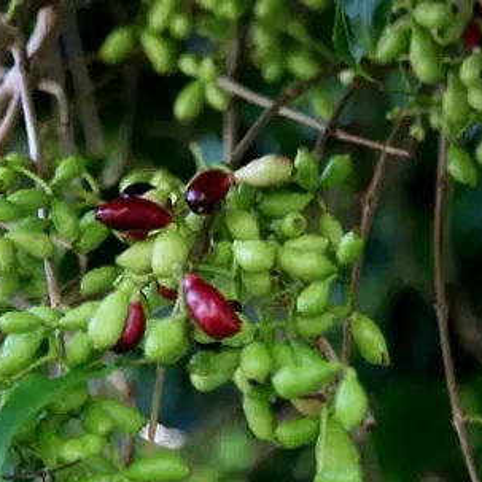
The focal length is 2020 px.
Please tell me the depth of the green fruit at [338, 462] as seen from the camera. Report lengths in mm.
Around 506mm.

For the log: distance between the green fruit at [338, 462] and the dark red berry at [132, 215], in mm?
Around 95mm.

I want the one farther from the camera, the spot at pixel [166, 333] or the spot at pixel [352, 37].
The spot at pixel [352, 37].

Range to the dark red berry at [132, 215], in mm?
Around 554mm.

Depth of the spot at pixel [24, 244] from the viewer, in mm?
Around 575mm.

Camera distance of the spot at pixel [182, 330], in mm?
Around 523mm.

